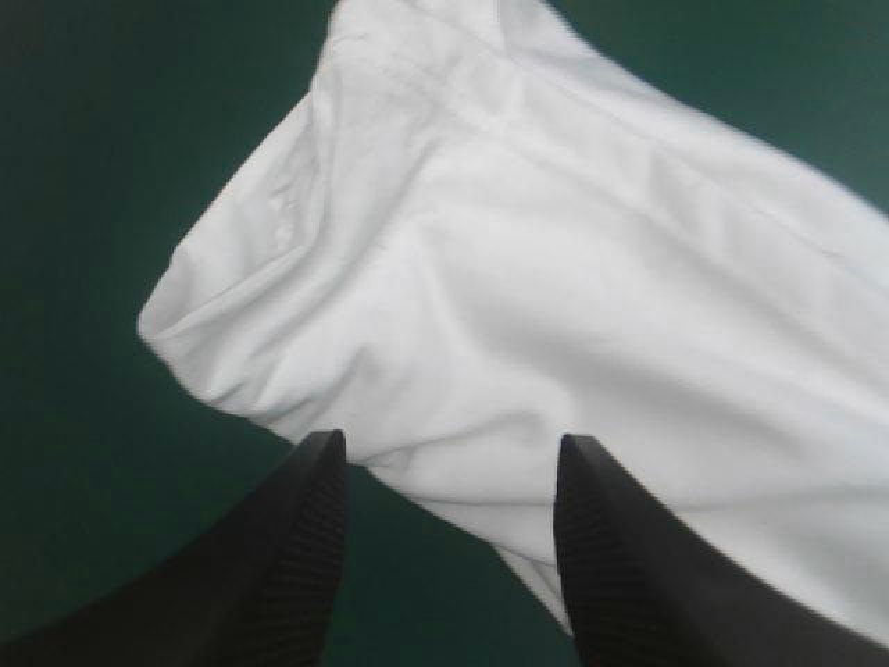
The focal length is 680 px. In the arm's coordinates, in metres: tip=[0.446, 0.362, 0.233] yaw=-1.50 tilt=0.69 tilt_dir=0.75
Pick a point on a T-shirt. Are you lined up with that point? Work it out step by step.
T-shirt: pixel (557, 264)
Where the gripper would land if it went straight down: (621, 451)
Gap right in the picture: about -0.014 m
Gap up in the picture: about 0.061 m
Picture right, in the arm's axes = (cos(yaw), sin(yaw)) = (cos(-1.50), sin(-1.50)) = (0.071, -0.997)
Picture up, in the arm's axes = (-sin(yaw), cos(yaw)) = (0.997, 0.071)
Move = gap right * picture right + gap up * picture up = -0.014 * (0.071, -0.997) + 0.061 * (0.997, 0.071) = (0.060, 0.018) m
Target = tip + move = (0.446, 0.362) + (0.060, 0.018) = (0.506, 0.380) m
Length of the move = sqrt(0.060^2 + 0.018^2) = 0.063 m
Lined up (within 0.02 m)? 0.063 >= 0.02, so no
